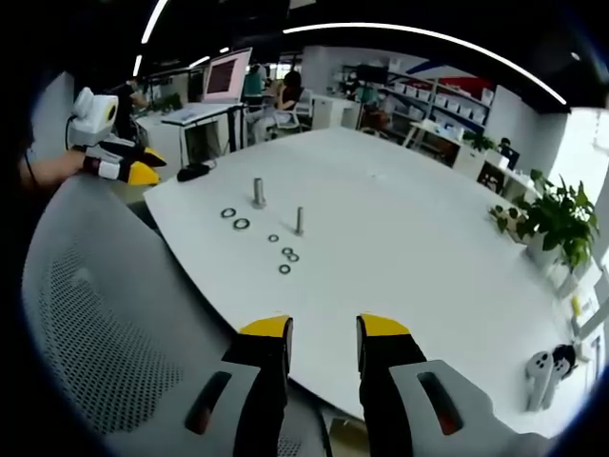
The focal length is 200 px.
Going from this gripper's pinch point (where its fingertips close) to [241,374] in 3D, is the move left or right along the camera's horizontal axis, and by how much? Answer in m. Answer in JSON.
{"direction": "left", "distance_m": 0.038}

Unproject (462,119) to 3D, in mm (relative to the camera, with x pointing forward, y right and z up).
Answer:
(3384, 3528, 2625)

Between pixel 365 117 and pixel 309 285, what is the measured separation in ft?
15.264

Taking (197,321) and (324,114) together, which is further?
(324,114)

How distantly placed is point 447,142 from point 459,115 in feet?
3.570

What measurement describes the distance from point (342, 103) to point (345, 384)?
13.498 ft

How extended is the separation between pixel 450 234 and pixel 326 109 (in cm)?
359.3

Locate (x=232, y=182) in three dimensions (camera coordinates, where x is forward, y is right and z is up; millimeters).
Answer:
(520, -237, 128)

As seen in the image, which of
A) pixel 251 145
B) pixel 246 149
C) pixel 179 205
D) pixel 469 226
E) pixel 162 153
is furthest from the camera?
pixel 251 145

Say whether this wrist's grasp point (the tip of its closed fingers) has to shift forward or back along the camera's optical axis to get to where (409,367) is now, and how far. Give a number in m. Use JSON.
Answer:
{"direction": "back", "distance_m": 0.072}

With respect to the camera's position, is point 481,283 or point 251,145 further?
point 251,145

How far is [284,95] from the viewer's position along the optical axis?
2081mm

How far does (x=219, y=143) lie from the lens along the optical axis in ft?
6.942

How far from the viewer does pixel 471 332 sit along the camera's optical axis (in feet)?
0.789

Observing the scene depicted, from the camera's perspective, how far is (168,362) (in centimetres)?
16.9

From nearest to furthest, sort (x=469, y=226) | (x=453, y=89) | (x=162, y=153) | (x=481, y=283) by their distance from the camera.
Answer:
(x=481, y=283) < (x=469, y=226) < (x=162, y=153) < (x=453, y=89)

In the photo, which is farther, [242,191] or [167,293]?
[242,191]

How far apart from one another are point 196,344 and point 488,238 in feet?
2.505

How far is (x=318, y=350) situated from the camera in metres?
0.226

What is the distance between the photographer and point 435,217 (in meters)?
0.500

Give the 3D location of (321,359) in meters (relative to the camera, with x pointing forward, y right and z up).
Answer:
(0.217, 0.005, -0.168)

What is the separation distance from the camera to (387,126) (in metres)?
4.119

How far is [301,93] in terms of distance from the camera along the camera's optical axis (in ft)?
6.920

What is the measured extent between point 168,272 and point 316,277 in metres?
0.267

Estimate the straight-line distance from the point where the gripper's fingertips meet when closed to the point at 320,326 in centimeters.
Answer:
15.1

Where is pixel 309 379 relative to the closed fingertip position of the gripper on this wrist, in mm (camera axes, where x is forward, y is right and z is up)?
(67, -20, -129)

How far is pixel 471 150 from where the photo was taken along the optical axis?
2.005 m
